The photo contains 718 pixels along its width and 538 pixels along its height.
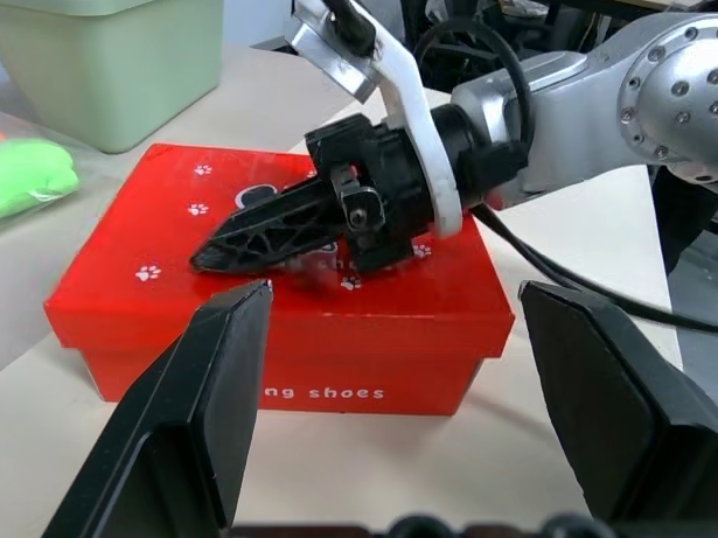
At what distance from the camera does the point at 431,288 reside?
0.719 feet

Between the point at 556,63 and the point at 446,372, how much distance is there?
15.0 cm

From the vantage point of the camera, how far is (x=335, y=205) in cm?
19.6

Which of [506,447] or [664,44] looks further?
[506,447]

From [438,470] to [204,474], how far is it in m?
0.195

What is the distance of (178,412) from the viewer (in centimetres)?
6.0

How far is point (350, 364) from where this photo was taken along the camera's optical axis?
22.4 cm

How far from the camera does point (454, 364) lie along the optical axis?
0.226 metres

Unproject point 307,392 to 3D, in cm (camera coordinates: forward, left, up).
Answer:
(23.9, 2.7, -6.5)

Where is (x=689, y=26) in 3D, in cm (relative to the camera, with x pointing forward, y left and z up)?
(17.6, -12.7, 9.3)

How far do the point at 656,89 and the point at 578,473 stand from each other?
0.170 metres

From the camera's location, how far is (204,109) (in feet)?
1.830

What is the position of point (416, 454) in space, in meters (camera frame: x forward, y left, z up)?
(0.238, -0.029, -0.097)

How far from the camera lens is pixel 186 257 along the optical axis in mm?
221

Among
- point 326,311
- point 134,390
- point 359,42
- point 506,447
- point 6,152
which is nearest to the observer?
point 134,390

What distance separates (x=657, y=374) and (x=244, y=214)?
177 millimetres

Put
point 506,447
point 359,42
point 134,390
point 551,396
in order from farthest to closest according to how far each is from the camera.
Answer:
point 506,447 > point 359,42 > point 551,396 > point 134,390

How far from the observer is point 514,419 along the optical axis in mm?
260

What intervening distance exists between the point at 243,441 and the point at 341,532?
3.5cm

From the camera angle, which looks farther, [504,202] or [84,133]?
[84,133]

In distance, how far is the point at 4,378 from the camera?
246 mm

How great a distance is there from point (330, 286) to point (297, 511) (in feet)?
0.346

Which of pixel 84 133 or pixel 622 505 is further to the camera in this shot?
pixel 84 133
